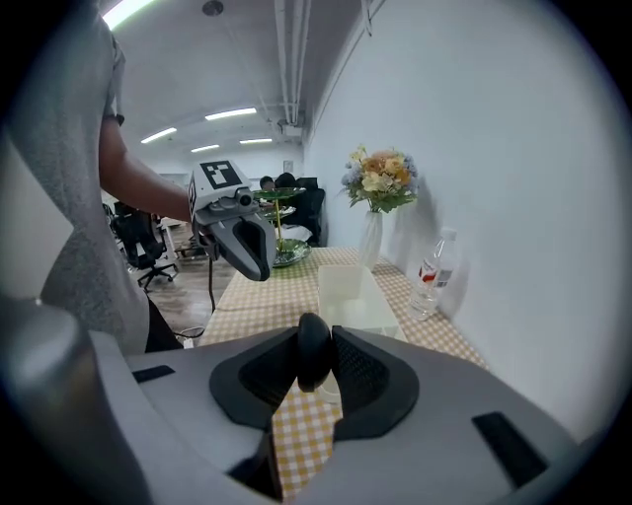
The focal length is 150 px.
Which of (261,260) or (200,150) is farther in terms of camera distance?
(200,150)

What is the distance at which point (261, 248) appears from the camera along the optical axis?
201mm

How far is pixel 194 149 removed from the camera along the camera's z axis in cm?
378.0

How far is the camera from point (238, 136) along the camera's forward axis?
3879 mm

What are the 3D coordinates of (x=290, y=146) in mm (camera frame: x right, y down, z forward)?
(-806, -3615, 4289)

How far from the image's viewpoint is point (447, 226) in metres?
0.307

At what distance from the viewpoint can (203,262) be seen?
202.1 cm

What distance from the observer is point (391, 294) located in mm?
405

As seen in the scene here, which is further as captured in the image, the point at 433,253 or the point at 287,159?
the point at 287,159

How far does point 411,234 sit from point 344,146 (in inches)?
39.61

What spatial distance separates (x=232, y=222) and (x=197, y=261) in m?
2.563

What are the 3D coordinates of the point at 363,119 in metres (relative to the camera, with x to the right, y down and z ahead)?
(0.283, -0.786, 0.666)

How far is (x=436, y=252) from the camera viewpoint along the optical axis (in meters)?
0.257

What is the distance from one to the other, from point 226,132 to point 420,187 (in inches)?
239.71

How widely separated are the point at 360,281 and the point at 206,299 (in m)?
1.645

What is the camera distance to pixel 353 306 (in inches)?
14.24

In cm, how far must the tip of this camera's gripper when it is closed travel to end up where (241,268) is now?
11.9

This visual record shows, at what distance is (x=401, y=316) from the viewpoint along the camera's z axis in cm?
32.9

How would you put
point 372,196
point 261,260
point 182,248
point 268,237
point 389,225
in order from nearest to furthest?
point 261,260 < point 268,237 < point 372,196 < point 389,225 < point 182,248

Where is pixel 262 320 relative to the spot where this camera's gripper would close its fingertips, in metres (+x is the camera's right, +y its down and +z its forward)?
(-0.118, 0.101, 0.218)

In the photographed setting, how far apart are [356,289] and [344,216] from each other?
925 millimetres

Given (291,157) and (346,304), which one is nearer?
(346,304)

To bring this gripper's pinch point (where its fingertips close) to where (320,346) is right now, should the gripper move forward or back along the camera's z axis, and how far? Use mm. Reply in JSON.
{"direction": "back", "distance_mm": 21}

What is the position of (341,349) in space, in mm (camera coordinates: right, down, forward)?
(16, 59, 83)

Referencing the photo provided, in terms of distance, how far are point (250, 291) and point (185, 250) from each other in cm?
267.6

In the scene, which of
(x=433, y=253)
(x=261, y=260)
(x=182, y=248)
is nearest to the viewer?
(x=261, y=260)

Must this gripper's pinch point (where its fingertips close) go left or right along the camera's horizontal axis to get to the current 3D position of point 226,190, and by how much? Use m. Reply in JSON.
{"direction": "left", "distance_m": 0.118}
